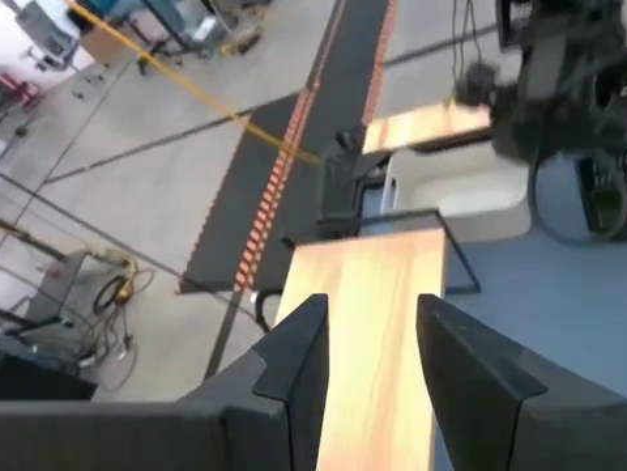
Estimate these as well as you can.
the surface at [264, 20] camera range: 3.87m.
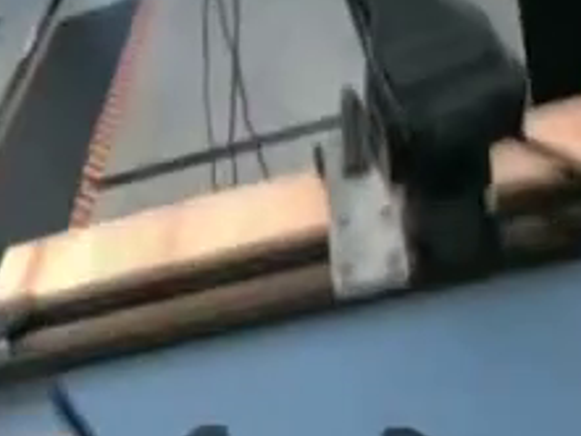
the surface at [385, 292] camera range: 0.60m.
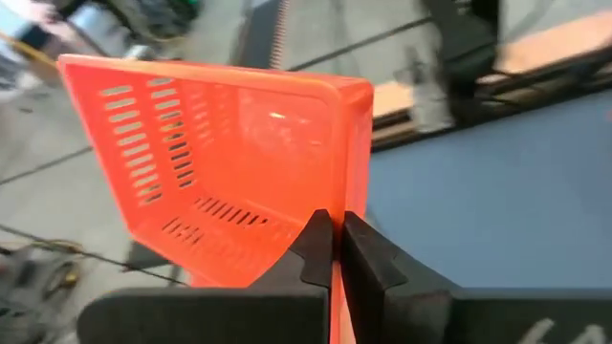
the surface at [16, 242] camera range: 2.69m.
